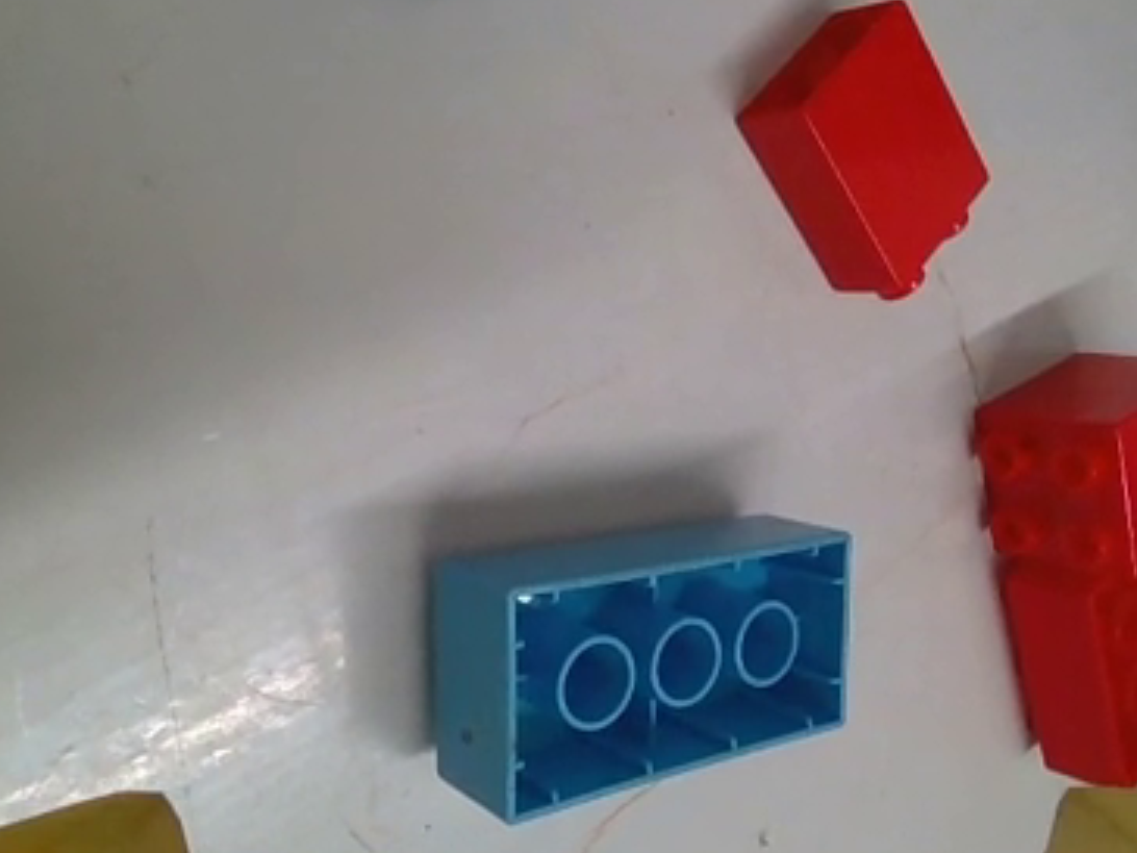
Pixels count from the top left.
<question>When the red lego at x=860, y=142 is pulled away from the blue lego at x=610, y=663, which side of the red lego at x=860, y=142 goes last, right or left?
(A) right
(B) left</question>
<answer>(B) left</answer>
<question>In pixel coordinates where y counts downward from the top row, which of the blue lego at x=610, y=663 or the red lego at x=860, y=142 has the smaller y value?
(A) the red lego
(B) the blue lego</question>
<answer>(A) the red lego</answer>
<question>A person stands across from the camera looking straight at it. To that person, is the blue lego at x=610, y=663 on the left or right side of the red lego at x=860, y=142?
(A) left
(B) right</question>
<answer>(B) right</answer>
